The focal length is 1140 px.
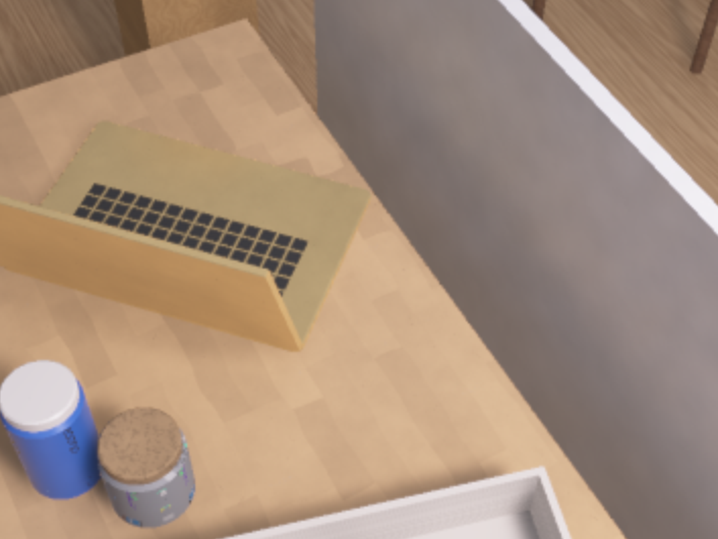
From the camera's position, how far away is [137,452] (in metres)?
1.03

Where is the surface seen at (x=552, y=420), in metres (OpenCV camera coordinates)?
(0.239, 0.187, 1.404)

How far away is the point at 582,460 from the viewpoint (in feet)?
4.49

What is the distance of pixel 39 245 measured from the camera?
45.13 inches

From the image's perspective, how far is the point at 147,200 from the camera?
1.33 m

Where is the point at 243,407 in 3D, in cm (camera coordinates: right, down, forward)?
(-11.8, 14.1, 117.5)

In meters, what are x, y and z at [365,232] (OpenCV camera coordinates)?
(0.007, -0.042, 1.319)

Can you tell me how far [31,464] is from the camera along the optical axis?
1.06m

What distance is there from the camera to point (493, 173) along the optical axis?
1.29 m

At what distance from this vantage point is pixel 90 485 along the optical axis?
1107 mm

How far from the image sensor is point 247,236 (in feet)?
4.26

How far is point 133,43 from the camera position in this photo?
2.15 m
